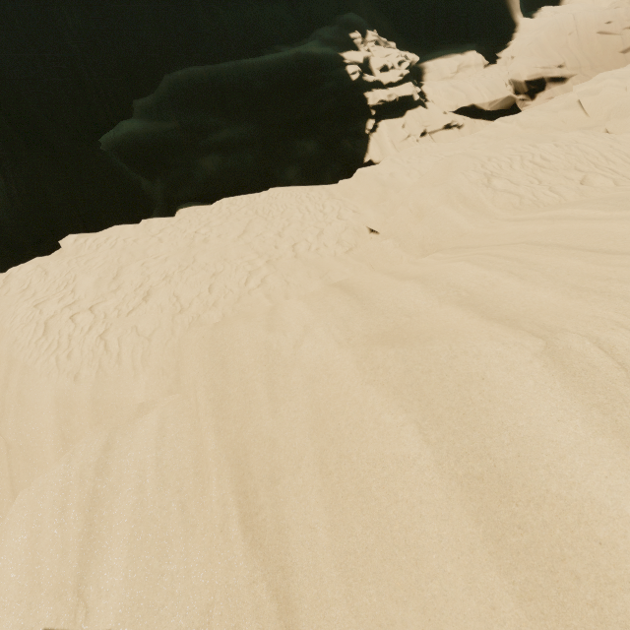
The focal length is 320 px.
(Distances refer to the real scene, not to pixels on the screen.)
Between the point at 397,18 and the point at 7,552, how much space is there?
31423 millimetres

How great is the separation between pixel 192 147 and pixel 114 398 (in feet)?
50.4

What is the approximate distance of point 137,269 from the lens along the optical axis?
848 cm

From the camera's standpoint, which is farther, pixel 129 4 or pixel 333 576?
pixel 129 4

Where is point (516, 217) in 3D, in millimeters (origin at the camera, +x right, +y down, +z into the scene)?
(3405, -1657, 5328)

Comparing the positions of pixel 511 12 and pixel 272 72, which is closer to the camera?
pixel 272 72

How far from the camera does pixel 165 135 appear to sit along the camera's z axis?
16.1 meters

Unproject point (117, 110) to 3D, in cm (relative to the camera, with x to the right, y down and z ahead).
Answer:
(-1129, -1168, 1802)

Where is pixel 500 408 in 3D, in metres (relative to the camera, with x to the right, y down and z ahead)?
(1.13, 0.57, 1.92)

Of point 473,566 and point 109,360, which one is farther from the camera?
point 109,360

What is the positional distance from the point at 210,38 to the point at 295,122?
6.63 metres

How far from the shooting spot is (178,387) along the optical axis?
5641 mm

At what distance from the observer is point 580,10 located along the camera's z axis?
21734mm

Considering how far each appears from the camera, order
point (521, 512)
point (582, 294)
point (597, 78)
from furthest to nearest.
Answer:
point (597, 78), point (582, 294), point (521, 512)

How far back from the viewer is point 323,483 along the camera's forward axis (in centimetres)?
226

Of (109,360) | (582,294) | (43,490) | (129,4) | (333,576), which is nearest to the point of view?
(333,576)

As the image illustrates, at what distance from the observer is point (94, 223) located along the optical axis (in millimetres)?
19109

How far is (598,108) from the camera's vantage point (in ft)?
30.0

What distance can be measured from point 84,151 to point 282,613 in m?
24.9

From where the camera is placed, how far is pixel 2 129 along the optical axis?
1652 cm

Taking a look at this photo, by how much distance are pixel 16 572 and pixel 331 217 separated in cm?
1002

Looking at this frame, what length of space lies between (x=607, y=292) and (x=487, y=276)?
0.91m

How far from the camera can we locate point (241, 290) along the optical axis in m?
6.97
